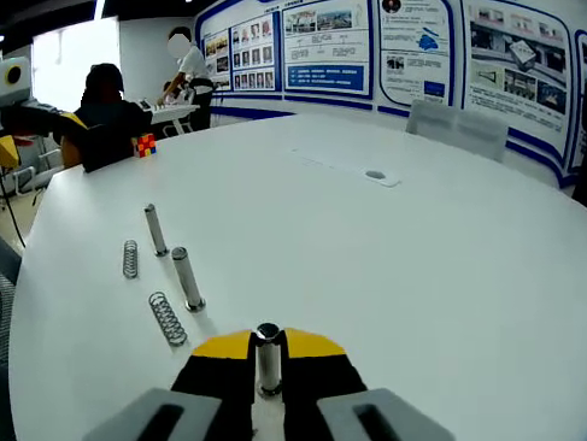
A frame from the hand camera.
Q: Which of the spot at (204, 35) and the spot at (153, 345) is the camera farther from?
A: The spot at (204, 35)
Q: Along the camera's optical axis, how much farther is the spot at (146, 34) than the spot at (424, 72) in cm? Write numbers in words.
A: One hundred forty-seven centimetres
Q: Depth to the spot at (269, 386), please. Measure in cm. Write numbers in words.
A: Thirteen centimetres
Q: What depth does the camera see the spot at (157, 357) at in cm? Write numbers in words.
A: Fifteen centimetres
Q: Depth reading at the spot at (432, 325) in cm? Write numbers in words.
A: Eighteen centimetres
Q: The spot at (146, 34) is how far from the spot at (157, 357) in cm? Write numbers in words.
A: Five hundred fifteen centimetres
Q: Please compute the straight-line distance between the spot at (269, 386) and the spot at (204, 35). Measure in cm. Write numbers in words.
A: Five hundred two centimetres
